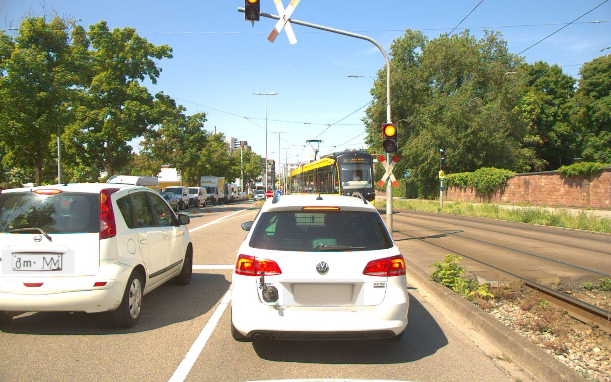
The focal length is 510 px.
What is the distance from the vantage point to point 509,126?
5422 centimetres

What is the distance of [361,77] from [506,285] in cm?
1445

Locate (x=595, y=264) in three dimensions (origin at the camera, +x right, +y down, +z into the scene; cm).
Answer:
(499, 127, 902)

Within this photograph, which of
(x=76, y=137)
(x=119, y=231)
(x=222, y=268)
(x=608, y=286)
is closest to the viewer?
(x=119, y=231)

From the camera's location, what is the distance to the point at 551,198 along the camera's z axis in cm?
3003

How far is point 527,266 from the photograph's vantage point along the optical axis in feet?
29.3

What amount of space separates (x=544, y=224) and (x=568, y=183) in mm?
11818

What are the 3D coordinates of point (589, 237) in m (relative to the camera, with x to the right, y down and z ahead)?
(7.55, 1.28, 13.92)

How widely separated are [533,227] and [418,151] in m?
35.6

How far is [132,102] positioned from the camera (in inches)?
1347

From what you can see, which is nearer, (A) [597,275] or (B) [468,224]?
(A) [597,275]

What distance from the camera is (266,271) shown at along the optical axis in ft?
15.1

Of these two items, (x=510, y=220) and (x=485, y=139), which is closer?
(x=510, y=220)

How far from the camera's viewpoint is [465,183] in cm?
4524

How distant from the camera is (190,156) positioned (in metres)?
54.6

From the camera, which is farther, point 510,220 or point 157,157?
point 157,157

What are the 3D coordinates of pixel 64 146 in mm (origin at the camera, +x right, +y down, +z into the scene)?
(-14204, -2278, 29650)

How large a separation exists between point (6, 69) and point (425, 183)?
41.2 m

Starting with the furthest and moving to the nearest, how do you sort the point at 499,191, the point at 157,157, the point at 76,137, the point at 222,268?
the point at 157,157 > the point at 499,191 > the point at 76,137 > the point at 222,268

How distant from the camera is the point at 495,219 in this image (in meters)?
21.7

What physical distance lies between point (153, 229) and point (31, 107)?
65.7 feet

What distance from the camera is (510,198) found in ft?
117

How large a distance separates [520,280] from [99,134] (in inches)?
1200
